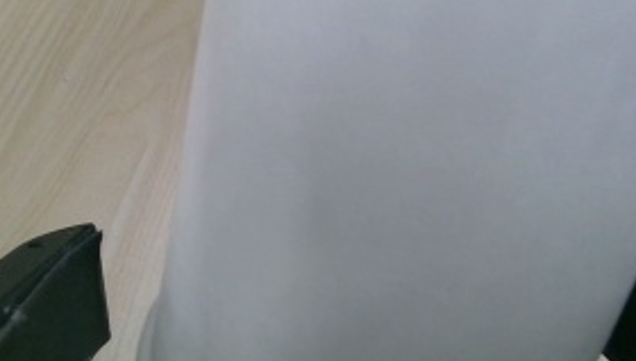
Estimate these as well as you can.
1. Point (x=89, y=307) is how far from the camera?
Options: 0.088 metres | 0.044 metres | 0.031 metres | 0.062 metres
0.088 metres
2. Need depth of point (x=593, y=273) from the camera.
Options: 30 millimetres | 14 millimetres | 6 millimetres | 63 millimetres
63 millimetres
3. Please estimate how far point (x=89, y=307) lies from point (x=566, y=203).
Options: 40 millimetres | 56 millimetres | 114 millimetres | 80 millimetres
80 millimetres
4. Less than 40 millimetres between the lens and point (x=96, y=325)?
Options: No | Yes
No
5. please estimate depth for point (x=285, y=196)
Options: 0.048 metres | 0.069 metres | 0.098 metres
0.069 metres
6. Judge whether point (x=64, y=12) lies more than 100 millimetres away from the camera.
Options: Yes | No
Yes
